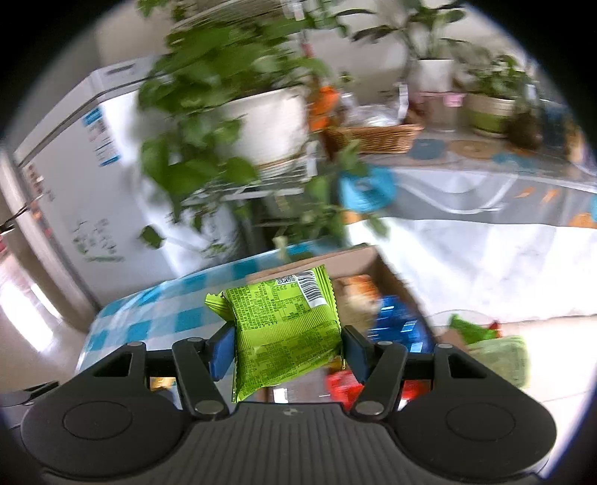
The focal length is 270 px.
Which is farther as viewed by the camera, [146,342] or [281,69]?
[146,342]

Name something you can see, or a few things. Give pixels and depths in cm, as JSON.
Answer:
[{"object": "lime-green snack packet", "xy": [283, 328], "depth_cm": 12.8}, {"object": "green bag", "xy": [500, 354], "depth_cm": 38.2}]

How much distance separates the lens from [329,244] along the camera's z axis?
55.7cm

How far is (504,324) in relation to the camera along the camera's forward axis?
22.02 inches

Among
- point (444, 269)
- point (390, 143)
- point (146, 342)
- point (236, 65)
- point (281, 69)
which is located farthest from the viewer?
point (444, 269)

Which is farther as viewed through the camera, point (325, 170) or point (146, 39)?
point (146, 39)

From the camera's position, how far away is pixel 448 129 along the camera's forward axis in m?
0.562

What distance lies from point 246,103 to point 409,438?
43.2 cm

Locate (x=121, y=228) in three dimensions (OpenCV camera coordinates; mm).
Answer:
(-358, -58, 514)

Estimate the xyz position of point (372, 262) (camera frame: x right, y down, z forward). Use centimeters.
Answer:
(11.9, 1.0, 38.8)

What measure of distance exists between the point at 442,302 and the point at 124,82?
0.816m

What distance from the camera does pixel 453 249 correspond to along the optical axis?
494mm

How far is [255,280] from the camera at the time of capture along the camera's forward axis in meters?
0.379

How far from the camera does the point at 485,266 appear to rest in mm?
489

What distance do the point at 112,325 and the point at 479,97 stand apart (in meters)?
0.968

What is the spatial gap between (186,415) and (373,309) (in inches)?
11.52

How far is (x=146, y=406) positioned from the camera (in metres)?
0.051

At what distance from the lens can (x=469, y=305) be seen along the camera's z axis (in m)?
0.561
